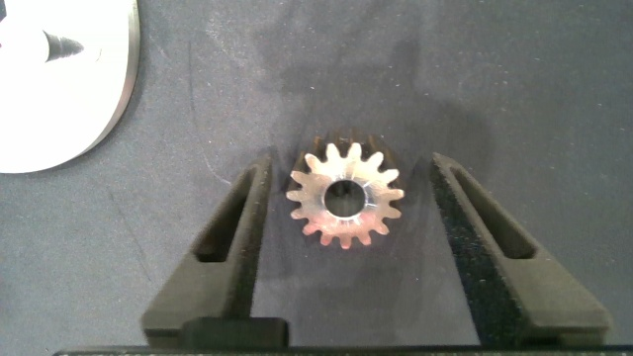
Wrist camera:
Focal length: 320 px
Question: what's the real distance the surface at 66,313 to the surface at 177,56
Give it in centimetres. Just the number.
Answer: 16.3

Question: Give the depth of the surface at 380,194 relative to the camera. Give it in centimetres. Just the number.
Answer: 11.1

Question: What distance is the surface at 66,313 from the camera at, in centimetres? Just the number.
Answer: 18.1

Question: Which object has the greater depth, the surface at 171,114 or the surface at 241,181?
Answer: surface at 171,114

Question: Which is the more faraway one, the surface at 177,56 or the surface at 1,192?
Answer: surface at 1,192

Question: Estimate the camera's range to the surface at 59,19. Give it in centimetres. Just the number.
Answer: 11.5

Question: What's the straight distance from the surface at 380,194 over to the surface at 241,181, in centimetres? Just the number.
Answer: 4.7

